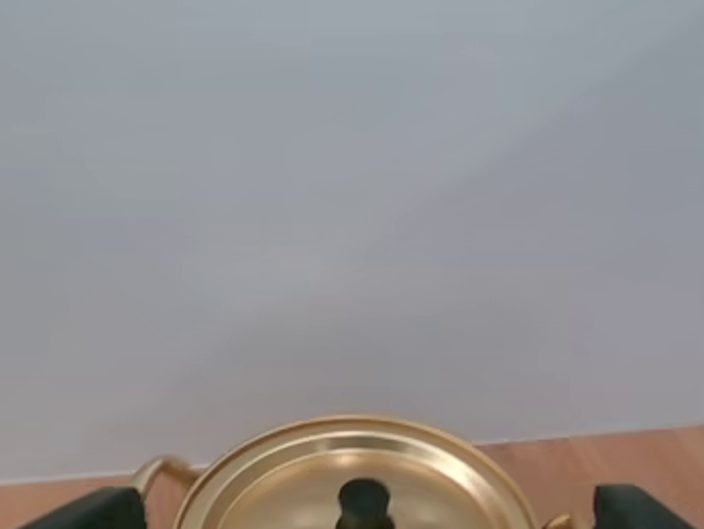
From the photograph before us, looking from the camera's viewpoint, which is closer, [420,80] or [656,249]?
[420,80]

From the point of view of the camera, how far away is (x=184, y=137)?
15.50 inches

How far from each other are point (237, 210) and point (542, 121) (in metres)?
0.164

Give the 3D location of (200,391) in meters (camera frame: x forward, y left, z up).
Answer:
(0.473, 0.087, -0.075)

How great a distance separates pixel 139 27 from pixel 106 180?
76mm

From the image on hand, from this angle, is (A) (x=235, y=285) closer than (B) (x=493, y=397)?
Yes

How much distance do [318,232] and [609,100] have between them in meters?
0.169

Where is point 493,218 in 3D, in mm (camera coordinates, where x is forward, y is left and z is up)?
(439, -79, 25)

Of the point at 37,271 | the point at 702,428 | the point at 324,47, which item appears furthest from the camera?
the point at 702,428

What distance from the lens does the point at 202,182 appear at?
40.7 cm

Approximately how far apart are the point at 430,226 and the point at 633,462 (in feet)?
0.731

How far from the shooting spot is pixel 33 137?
38.5 cm

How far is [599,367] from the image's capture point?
50.6cm

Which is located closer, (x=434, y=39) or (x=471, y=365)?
(x=434, y=39)

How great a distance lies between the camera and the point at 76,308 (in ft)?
1.423

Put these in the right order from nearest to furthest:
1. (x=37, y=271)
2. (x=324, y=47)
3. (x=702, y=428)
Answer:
1. (x=324, y=47)
2. (x=37, y=271)
3. (x=702, y=428)

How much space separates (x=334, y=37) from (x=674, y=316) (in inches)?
11.07

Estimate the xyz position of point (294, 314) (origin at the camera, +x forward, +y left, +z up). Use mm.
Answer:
(453, 31, -29)

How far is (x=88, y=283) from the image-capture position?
1.403 feet

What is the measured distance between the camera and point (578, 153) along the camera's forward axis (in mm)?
424

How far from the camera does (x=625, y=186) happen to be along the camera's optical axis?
43.9 centimetres

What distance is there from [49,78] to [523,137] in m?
0.227

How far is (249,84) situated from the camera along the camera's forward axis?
384 mm
